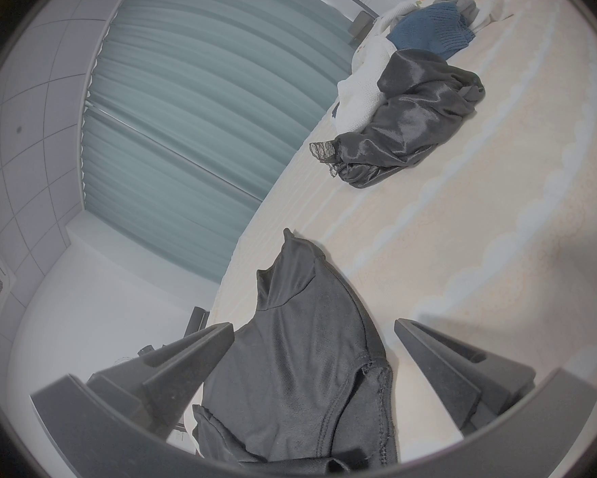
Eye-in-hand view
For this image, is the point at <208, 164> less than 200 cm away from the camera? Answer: yes
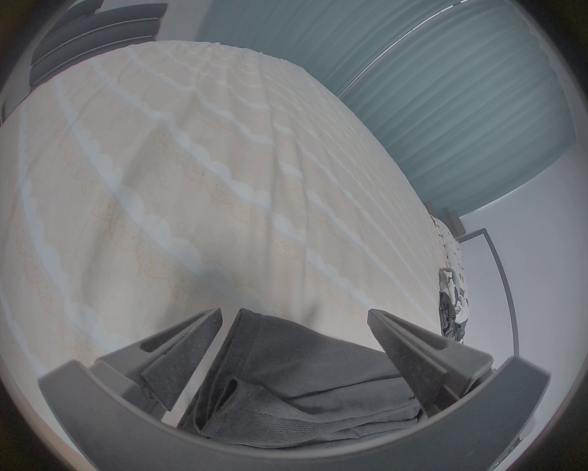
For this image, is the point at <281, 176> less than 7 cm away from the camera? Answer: no
